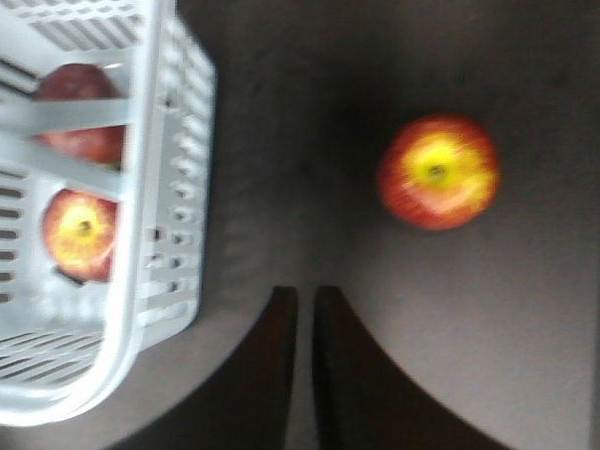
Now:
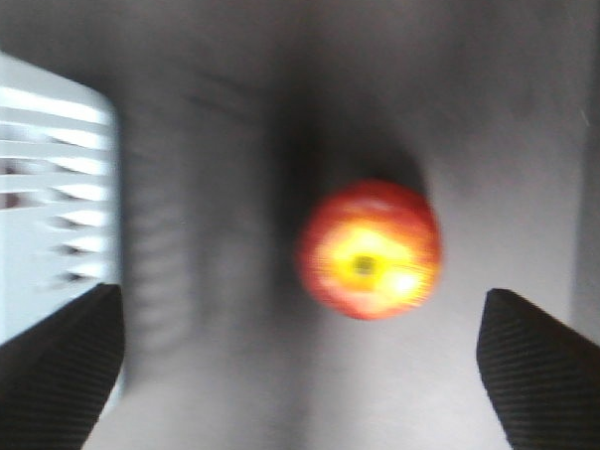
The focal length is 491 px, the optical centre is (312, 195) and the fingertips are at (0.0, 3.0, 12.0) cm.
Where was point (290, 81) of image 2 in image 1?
[367, 57]
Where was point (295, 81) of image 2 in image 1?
[371, 57]
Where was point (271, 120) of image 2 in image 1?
[349, 87]
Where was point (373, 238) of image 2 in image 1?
[448, 146]
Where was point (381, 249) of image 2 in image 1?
[454, 155]
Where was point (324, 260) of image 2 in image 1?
[405, 167]
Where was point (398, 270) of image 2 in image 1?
[467, 173]
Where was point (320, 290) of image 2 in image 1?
[400, 193]
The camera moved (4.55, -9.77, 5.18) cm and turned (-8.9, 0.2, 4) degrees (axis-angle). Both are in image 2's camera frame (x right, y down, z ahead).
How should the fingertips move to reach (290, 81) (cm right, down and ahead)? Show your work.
Match in image 1: (367, 57)
Lens distortion: small
Without the rotation = (367, 57) rotated by (8.9, -0.2, -4) degrees = (355, -33)
Disparity in y = -33 − 81 = -114 px
Pixels from centre = -33 − 195 = -228 px
Depth = (focal length × move down − pixels from centre × move ahead) / disparity = (491 × (-9.77) − (-228) × 5.18) / (-114) = (-4797.07 − (-1181.04)) / (-114) = -3616.03 / (-114) = 31.7 cm
Right of the camera = (x − centre x) × depth / focal length = (290 − 312) × 31.7 / 491 = -1.4 cm
Down from the camera = (y − centre y) × depth / focal length = (81 − 195) × 31.7 / 491 = -7.4 cm
Offset = (right, down, depth) − fingertips = (-1.4, -7.4, 31.7) − (0.0, 3.0, 12.0) = (-1.4, -10.4, 19.7) cm
Would closing now pinch that exact spot? no
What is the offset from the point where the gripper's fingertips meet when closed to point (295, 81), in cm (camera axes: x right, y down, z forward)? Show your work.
Match in image 1: (371, 57)
Lens distortion: small
Without the rotation = (371, 57) rotated by (8.9, -0.2, -4) degrees = (360, -34)
Disparity in y = -34 − 81 = -115 px
Pixels from centre = -34 − 195 = -229 px
Depth = (focal length × move down − pixels from centre × move ahead) / disparity = (491 × (-9.77) − (-229) × 5.18) / (-115) = (-4797.07 − (-1186.22)) / (-115) = -3610.85 / (-115) = 31.4 cm
Right of the camera = (x − centre x) × depth / focal length = (295 − 312) × 31.4 / 491 = -1.1 cm
Down from the camera = (y − centre y) × depth / focal length = (81 − 195) × 31.4 / 491 = -7.3 cm
Offset = (right, down, depth) − fingertips = (-1.1, -7.3, 31.4) − (0.0, 3.0, 12.0) = (-1.1, -10.3, 19.4) cm
Would closing now pinch that exact spot? no
